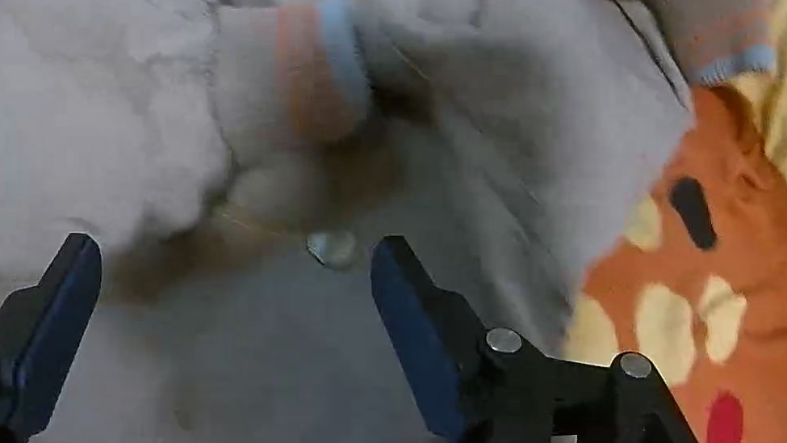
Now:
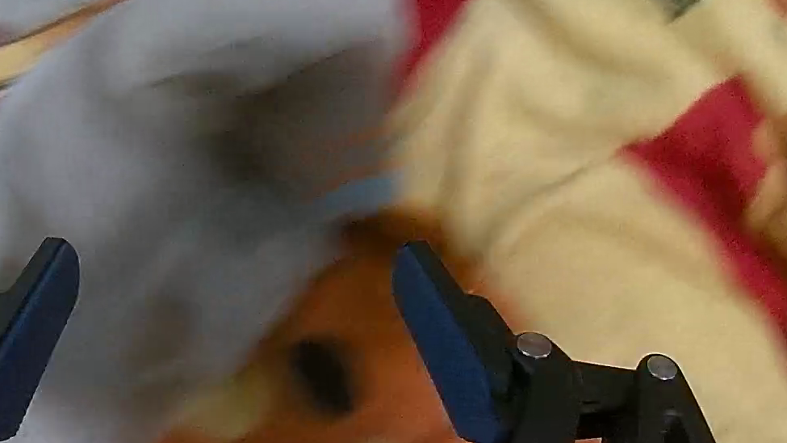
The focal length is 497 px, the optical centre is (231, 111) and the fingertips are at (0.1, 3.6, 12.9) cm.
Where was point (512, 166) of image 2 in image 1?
out of view
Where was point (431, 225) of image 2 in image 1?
[761, 110]
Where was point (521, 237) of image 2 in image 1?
out of view
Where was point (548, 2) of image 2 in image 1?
out of view
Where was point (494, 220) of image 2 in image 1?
out of view
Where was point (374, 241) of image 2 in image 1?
[729, 110]
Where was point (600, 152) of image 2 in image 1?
out of view
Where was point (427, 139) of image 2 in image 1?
[769, 46]
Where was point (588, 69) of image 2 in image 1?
out of view
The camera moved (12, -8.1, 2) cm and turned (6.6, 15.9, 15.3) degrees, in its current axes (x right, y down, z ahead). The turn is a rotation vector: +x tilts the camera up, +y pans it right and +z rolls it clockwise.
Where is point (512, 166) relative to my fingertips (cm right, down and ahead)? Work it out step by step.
In image 1: out of view, so can't triangulate
Depth by eye ≈ 15.8 cm
Right of the camera ≈ 10.2 cm
Down from the camera ≈ 2.0 cm
Offset = (right, down, depth) − fingertips = (10.2, 2.0, 15.8) − (0.1, 3.6, 12.9) = (10.1, -1.6, 2.9) cm
Would closing now pinch that exact spot? no
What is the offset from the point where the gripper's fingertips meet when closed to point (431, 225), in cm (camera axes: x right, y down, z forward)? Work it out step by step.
In image 1: (761, 110)
Lens distortion: too large to triangulate
Depth by eye ≈ 18.0 cm
Right of the camera ≈ 7.8 cm
Down from the camera ≈ 4.4 cm
Offset = (right, down, depth) − fingertips = (7.8, 4.4, 18.0) − (0.1, 3.6, 12.9) = (7.7, 0.8, 5.1) cm
Would closing now pinch that exact spot? no
